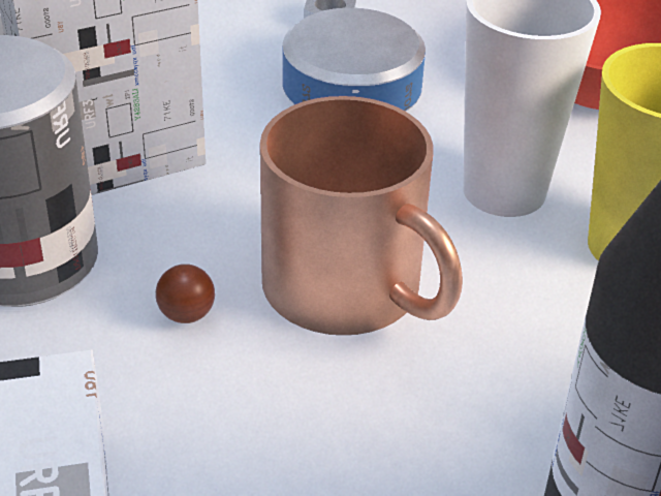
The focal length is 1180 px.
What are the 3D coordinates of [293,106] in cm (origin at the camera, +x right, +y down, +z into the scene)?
(-1.7, -6.6, 55.6)

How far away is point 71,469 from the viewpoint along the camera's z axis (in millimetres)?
439

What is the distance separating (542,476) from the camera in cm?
49.7

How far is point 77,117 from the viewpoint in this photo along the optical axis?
533 mm

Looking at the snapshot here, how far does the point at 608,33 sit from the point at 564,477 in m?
0.397

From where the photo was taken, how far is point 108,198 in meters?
0.632

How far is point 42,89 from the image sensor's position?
512mm

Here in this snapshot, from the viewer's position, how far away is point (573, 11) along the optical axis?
0.593 metres

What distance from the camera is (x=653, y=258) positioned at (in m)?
0.361

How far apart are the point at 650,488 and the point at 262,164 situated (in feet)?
0.726

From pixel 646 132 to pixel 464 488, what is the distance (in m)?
0.181

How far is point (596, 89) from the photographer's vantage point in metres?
0.672

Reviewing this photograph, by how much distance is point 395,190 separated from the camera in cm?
50.9

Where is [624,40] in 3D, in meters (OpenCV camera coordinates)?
(0.187, -0.132, 0.748)

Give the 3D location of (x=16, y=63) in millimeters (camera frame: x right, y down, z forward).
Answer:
(-140, -82, 527)

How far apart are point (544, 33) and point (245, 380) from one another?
0.240 m
